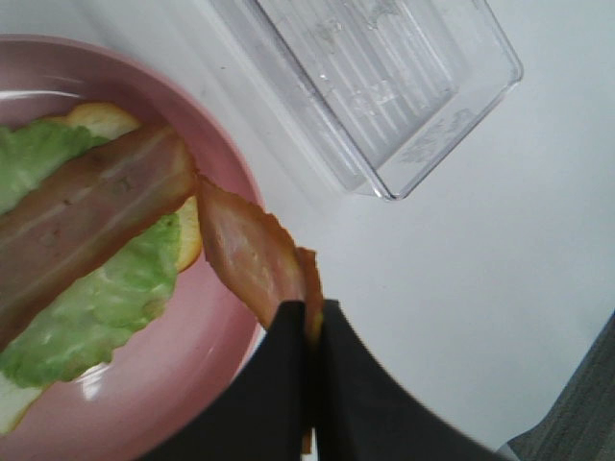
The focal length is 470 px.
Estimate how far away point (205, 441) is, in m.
0.063
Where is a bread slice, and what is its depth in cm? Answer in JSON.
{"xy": [108, 120], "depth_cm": 22.8}
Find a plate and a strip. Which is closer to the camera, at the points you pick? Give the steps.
Plate: pixel (131, 402), depth ≈ 24.8 cm
Strip: pixel (113, 191), depth ≈ 22.1 cm
Depths: 22.1 < 24.8
Closer to the camera: strip
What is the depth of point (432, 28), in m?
0.338
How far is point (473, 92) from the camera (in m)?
0.331
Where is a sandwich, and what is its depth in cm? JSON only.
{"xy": [110, 210], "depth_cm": 21.9}
